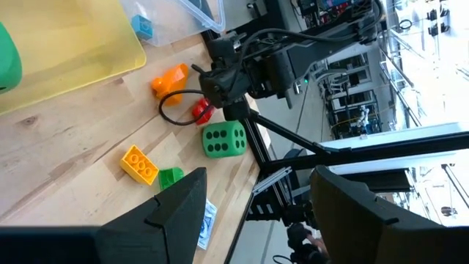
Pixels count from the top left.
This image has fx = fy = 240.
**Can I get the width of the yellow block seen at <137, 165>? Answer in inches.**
Around 1.4 inches, I'd say.

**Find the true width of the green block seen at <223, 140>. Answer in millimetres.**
About 104 millimetres, judging by the image.

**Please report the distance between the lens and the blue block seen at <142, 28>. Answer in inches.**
16.0 inches or so.

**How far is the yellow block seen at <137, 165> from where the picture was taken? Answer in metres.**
0.366 metres, roughly.

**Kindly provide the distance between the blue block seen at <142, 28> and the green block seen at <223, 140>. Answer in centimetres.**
About 26.5 centimetres.

